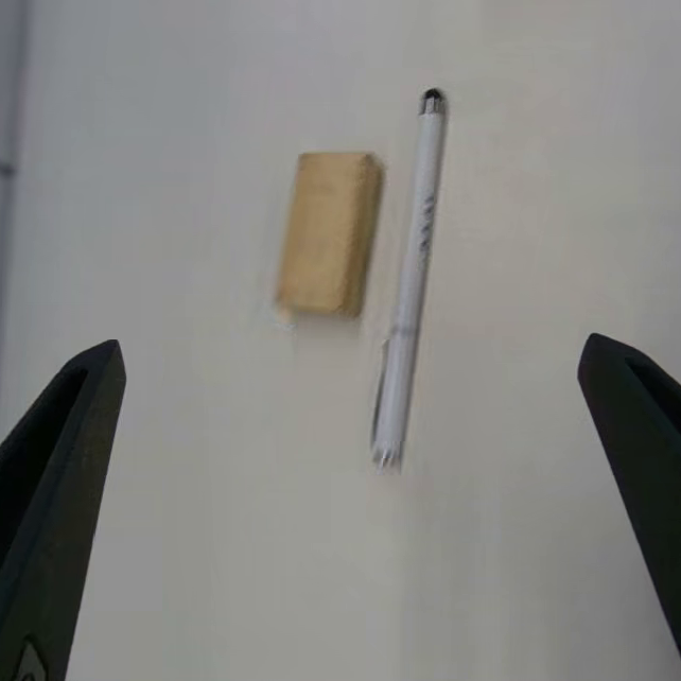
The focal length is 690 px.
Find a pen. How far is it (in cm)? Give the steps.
Position in the image: (408, 277)
Edge pixels: (384, 467), (436, 89)
Size in the image = √((436 − 384)² + (467 − 89)²) = 382 px
Physical size ≈ 14.9 cm
Distance from the camera = focal length × physical size ÷ size in the image = 690 × 14.9 ÷ 382 = 26.9 cm
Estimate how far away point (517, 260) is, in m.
0.25
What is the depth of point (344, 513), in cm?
26.6
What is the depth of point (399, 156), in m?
0.27
